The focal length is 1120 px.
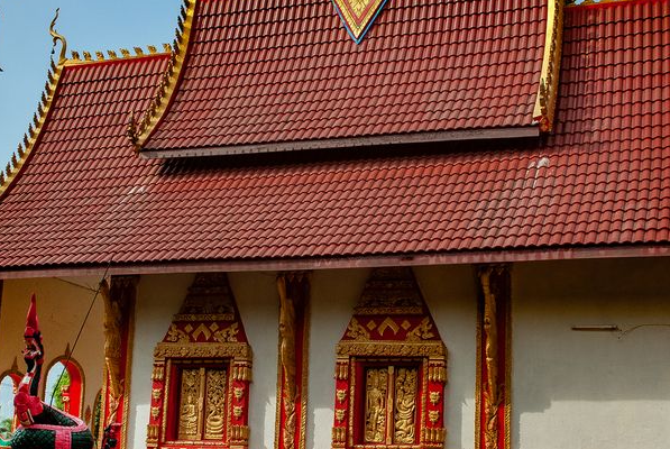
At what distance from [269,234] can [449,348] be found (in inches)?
91.9

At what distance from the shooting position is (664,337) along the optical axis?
11.2 m

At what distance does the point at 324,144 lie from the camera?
13.2 m

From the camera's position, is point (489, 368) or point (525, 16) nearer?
point (489, 368)

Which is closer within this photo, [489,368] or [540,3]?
[489,368]

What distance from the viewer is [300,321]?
41.4 ft

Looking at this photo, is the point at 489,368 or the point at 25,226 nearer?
the point at 489,368

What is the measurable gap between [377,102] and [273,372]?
137 inches

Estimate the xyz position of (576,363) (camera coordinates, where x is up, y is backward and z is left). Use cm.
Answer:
(-143, -1147, -249)

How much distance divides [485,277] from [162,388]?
13.3 feet

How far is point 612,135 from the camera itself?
40.5 feet

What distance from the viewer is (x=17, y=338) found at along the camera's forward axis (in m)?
14.6

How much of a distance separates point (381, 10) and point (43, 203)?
5.01 metres

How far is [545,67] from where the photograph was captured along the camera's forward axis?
1272cm

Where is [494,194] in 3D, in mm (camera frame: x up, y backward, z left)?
(318, -11992, -1708)

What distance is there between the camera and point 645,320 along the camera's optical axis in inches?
446

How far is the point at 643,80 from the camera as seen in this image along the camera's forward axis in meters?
12.8

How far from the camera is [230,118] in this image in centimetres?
1408

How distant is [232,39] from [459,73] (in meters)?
3.41

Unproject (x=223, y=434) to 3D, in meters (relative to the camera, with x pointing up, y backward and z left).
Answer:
(-2.41, -12.71, 1.27)

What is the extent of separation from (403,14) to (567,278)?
451 cm
